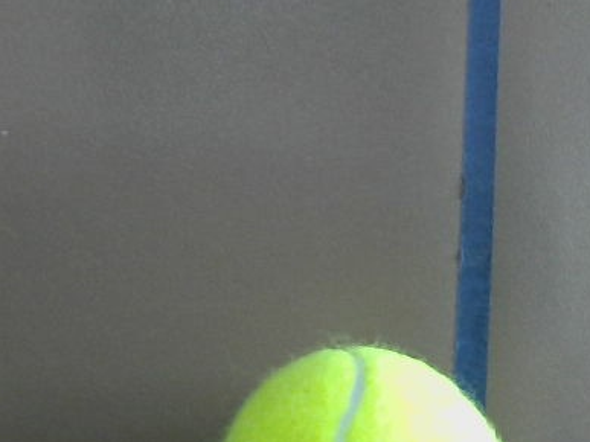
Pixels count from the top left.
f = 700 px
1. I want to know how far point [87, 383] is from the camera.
~0.197 meters
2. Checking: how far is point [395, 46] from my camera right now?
~0.210 meters
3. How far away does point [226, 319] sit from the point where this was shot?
~0.203 meters
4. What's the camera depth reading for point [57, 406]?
~0.196 meters
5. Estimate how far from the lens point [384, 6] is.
~0.210 meters
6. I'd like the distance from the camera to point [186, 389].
~0.201 meters
